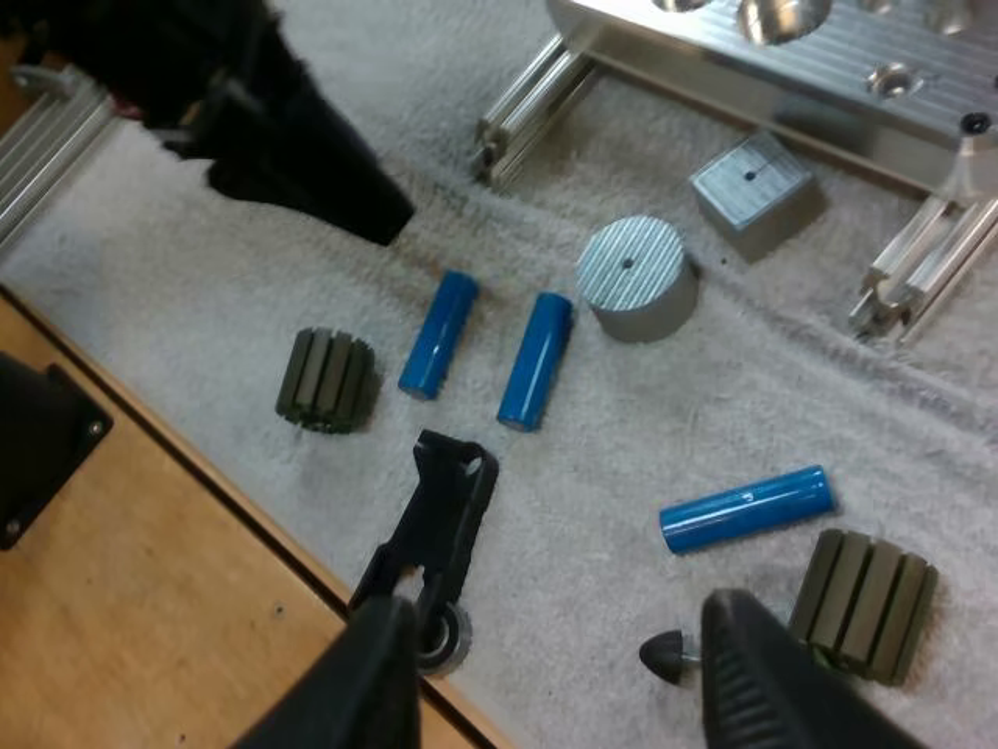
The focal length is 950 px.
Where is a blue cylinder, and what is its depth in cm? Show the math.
Location: (799, 495)
Endpoints: (664, 533), (829, 486)
Apparent size = sqrt((829 - 664)**2 + (533 - 486)**2) = 172 px
Actual size ~ 6.4 cm
Distance from the camera = focal length * actual size / apparent size = 950 * 6.4 / 172 = 35.3 cm
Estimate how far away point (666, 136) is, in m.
0.480
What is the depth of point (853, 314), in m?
0.392
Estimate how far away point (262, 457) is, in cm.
48.9
